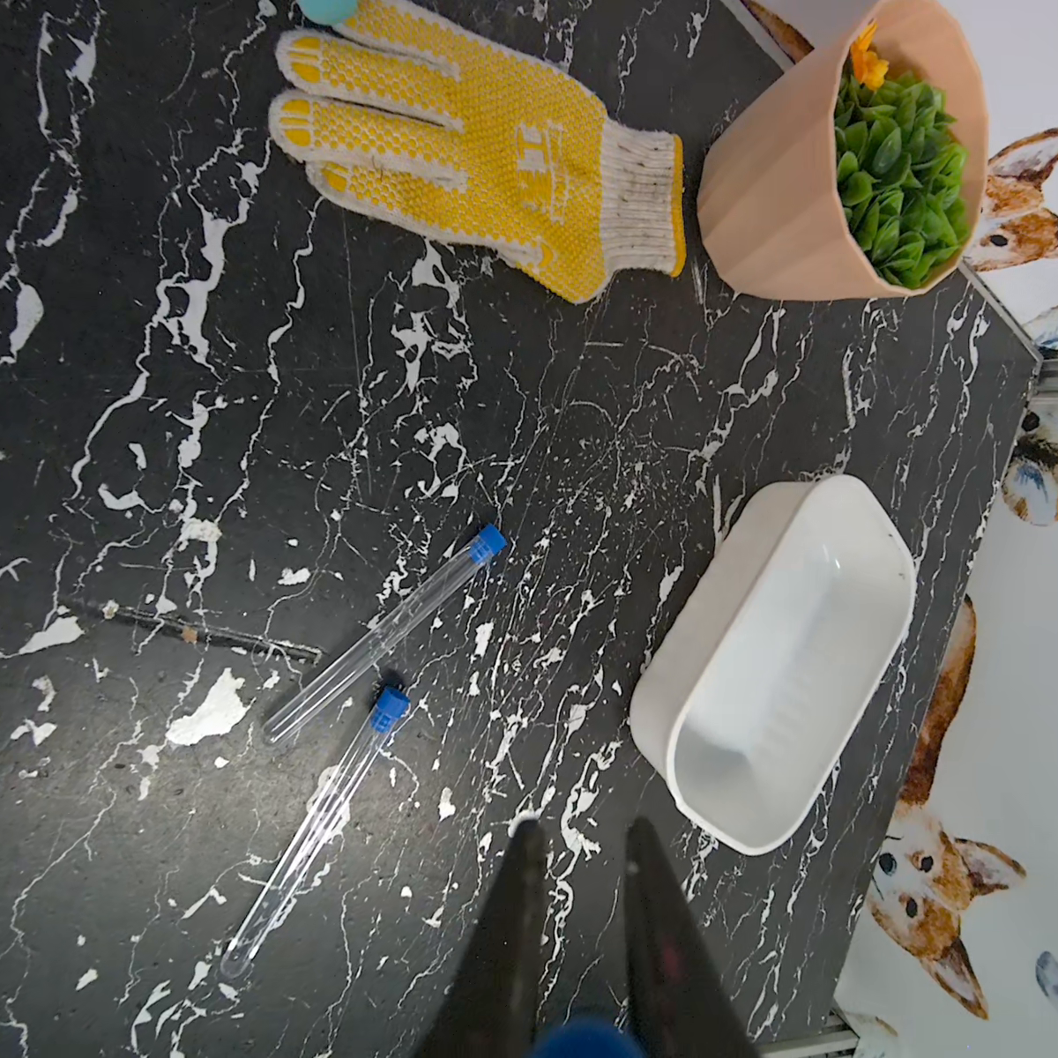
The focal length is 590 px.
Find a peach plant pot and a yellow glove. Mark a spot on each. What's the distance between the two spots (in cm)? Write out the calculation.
Peach plant pot: at (785, 251), depth ≈ 33.8 cm
Yellow glove: at (509, 167), depth ≈ 32.0 cm
Offset across the image ≈ 15.9 cm
Depth offset = 33.8 − 32.0 = 1.8 cm
Straight-line distance = √(offset across the image² + depth offset²) = √(15.9² + 1.8²) = 16.0 cm
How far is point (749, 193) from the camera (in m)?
0.339
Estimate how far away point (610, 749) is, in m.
0.426
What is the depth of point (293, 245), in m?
0.288
